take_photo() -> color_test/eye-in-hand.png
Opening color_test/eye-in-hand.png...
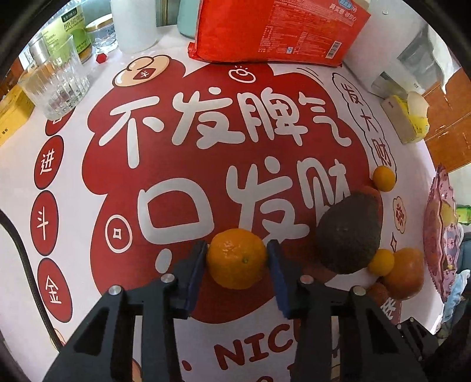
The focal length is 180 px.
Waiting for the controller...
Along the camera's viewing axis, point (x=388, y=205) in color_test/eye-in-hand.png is 0.18 meters out.
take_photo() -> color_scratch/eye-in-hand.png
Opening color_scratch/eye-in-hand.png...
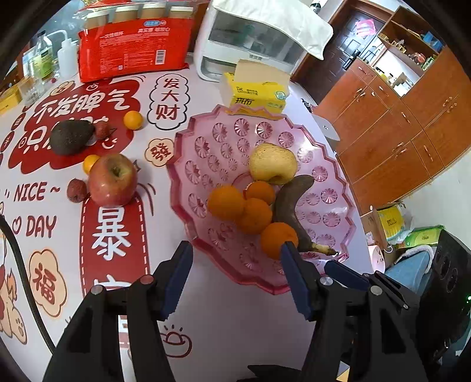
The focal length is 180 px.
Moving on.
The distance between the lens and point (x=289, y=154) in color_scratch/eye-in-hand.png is 0.24 meters.
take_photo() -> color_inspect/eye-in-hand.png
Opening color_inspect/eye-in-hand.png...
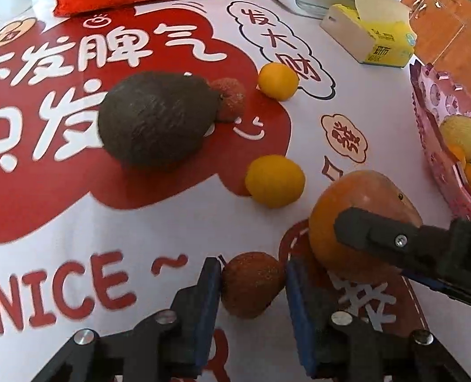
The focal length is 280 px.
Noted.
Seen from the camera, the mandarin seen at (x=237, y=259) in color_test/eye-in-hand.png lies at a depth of 0.10 meters.
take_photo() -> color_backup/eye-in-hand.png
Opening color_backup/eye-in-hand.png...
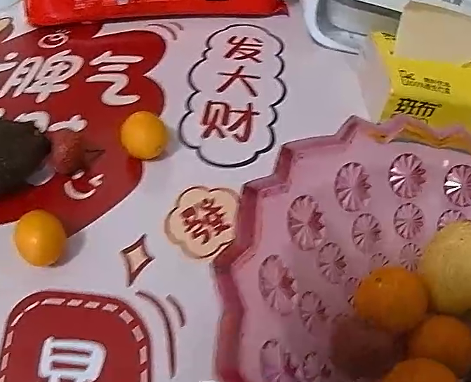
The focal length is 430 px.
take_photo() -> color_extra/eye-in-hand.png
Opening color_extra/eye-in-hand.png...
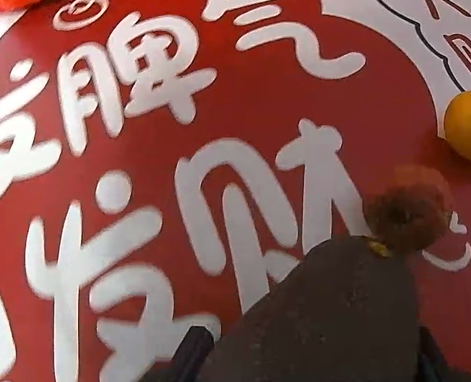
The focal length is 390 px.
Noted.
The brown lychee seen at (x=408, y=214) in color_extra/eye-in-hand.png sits 0.12 meters from the camera.
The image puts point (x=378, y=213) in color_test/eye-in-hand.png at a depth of 0.12 meters.
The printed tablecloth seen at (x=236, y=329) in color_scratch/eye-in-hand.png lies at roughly 0.18 meters from the camera.
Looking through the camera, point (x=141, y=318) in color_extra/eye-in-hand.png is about 0.13 meters away.
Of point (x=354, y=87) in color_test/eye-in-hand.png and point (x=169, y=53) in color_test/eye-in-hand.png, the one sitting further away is point (x=354, y=87) in color_test/eye-in-hand.png.
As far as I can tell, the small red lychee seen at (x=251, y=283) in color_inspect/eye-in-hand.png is 0.11 meters from the camera.
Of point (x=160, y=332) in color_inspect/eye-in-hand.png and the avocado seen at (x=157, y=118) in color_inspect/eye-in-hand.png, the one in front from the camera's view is point (x=160, y=332) in color_inspect/eye-in-hand.png.
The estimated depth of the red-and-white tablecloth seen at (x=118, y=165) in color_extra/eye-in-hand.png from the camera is 0.15 meters.
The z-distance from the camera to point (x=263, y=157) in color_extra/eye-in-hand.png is 0.15 meters.
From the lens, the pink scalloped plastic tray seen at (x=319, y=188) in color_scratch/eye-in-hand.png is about 0.28 meters away.
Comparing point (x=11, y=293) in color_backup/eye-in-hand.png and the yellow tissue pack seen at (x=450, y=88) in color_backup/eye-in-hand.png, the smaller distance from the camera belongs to point (x=11, y=293) in color_backup/eye-in-hand.png.
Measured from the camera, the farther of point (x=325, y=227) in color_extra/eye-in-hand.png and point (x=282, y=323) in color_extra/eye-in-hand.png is point (x=325, y=227) in color_extra/eye-in-hand.png.
